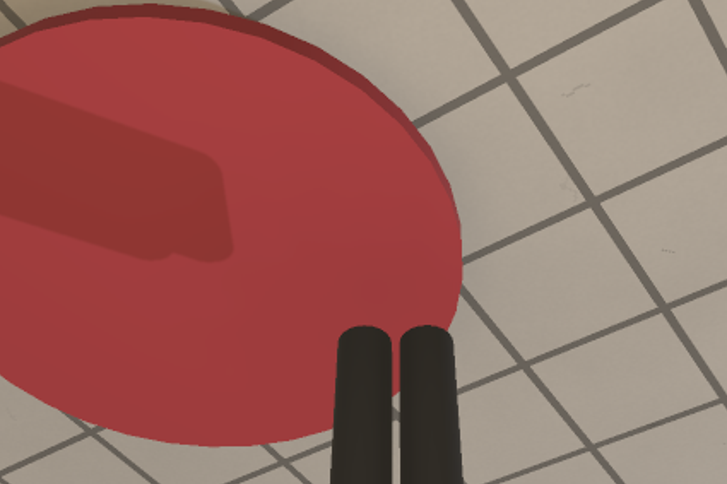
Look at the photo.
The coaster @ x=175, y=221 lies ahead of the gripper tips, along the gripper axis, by 2.1 centimeters.
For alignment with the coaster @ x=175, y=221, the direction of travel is left.
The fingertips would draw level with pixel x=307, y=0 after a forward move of 2.4 centimeters.
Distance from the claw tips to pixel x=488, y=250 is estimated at 2.8 centimeters.
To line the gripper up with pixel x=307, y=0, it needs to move 1.2 centimeters to the left.
